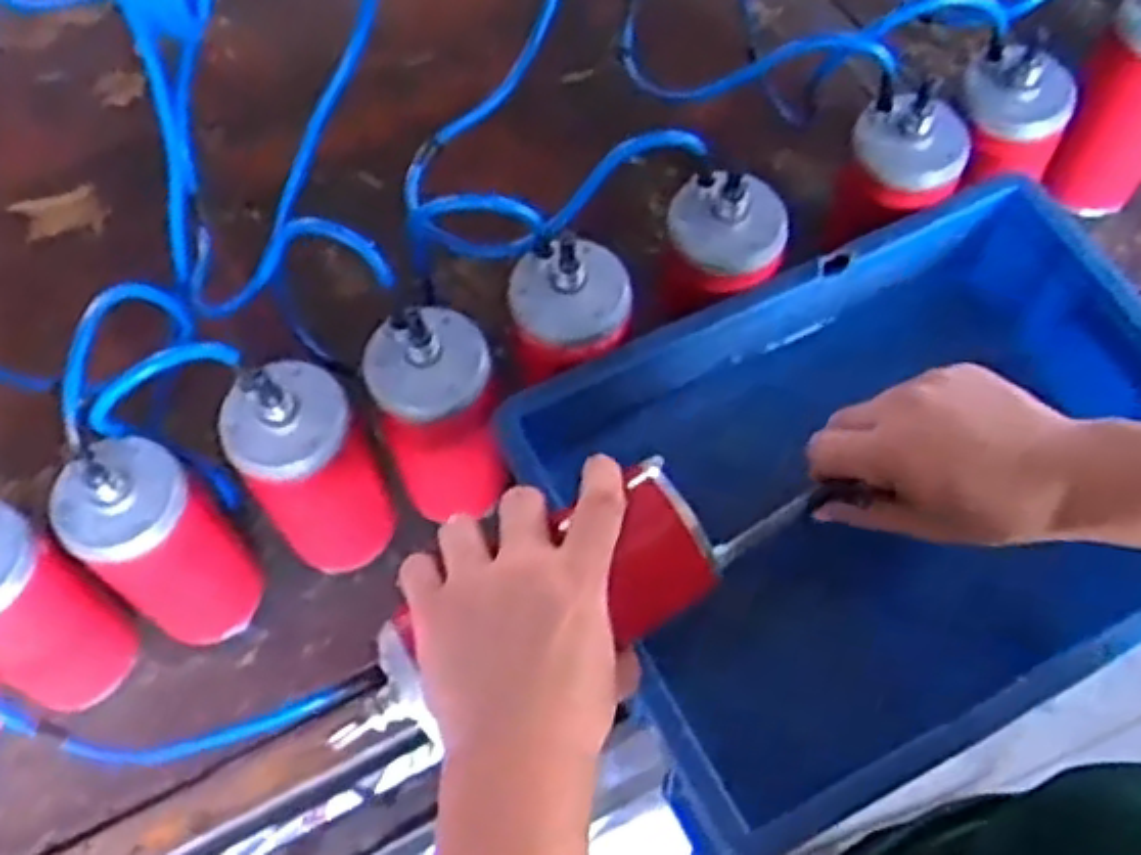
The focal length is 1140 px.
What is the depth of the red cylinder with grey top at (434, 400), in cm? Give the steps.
Edges: (413, 307), (443, 522)
Real size ≈ 13.9 cm
Apparent size = √((443 - 413)² + (522 - 307)²) = 217 px
Depth = focal length × real size / apparent size = 1140 × 13.9 / 217 = 73.0 cm
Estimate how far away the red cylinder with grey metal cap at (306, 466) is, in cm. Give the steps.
Edges: (263, 364), (356, 570)
Real size ≈ 14.5 cm
Apparent size = √((356 - 263)² + (570 - 364)²) = 226 px
Depth = focal length × real size / apparent size = 1140 × 14.5 / 226 = 73.1 cm
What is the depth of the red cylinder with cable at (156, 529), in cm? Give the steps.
Edges: (66, 461), (252, 620)
Real size ≈ 15.3 cm
Apparent size = √((252 - 66)² + (620 - 461)²) = 245 px
Depth = focal length × real size / apparent size = 1140 × 15.3 / 245 = 71.2 cm
